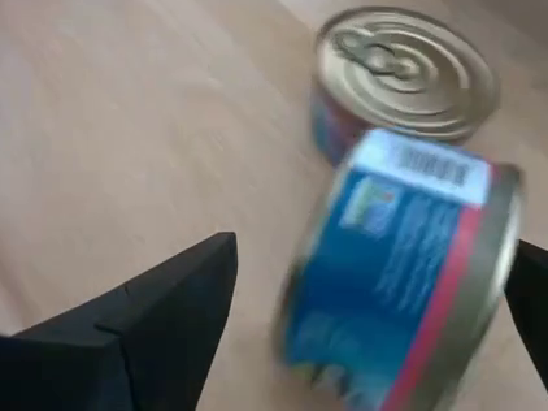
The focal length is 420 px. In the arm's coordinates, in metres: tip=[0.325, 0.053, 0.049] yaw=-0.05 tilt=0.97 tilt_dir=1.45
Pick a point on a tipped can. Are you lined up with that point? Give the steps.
Tipped can: at (404, 268)
Spot straight below the gripper: (374, 251)
Error right in the picture: about 0.003 m
Error up in the picture: about -0.010 m
Picture right, in the arm's axes = (cos(yaw), sin(yaw)) = (cos(-0.05), sin(-0.05)) = (0.999, -0.050)
Picture up, in the arm's axes = (-sin(yaw), cos(yaw)) = (0.050, 0.999)
Move = error right * picture right + error up * picture up = 0.003 * (0.999, -0.050) + (-0.010) * (0.050, 0.999) = (0.002, -0.010) m
New position = tip + move = (0.325, 0.053) + (0.002, -0.010) = (0.327, 0.043) m
Length of the move = sqrt(0.002^2 + (-0.010)^2) = 0.010 m
Lined up (within 0.02 m)? 0.010 < 0.02, so yes
